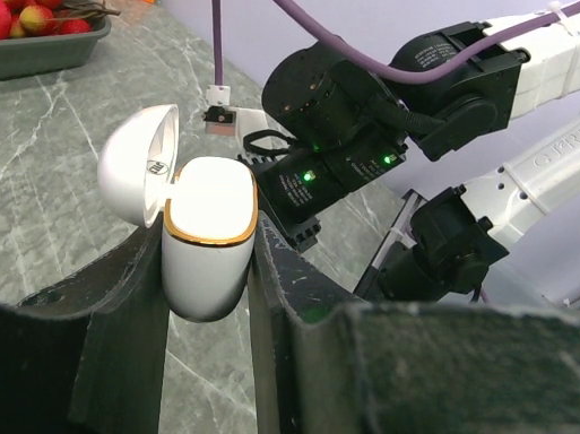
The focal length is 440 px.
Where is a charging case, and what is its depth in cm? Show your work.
Position in the image: (206, 201)
Edge pixels: (133, 114), (242, 290)
Size in the image = sqrt((242 - 133)**2 + (290 - 114)**2) = 207 px
Real size ~ 5.3 cm
Depth = focal length * real size / size in the image = 440 * 5.3 / 207 = 11.3 cm
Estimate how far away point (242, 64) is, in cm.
87.1
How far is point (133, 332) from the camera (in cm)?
7.7
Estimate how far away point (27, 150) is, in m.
0.447
